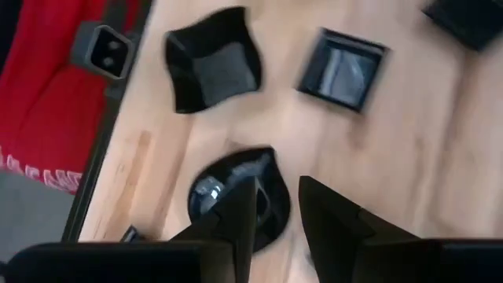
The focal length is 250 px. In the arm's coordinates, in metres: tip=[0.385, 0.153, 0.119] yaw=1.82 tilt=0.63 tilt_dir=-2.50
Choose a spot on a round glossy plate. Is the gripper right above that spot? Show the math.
Round glossy plate: pixel (273, 223)
Where the gripper would land: (305, 191)
Error right in the picture ≈ -0.025 m
Error up in the picture ≈ -0.026 m
Picture right, in the arm's axes = (cos(yaw), sin(yaw)) = (cos(1.82), sin(1.82)) = (-0.247, 0.969)
Picture up, in the arm's axes = (-sin(yaw), cos(yaw)) = (-0.969, -0.247)
Move = error right × picture right + error up × picture up = -0.025 × (-0.247, 0.969) + (-0.026) × (-0.969, -0.247) = (0.031, -0.018) m
Target = tip + move = (0.385, 0.153) + (0.031, -0.018) = (0.416, 0.135) m
Distance to move = √(0.031² + (-0.018)²) = 0.036 m
Lined up (within 0.02 m)? 0.036 ≥ 0.02, so no
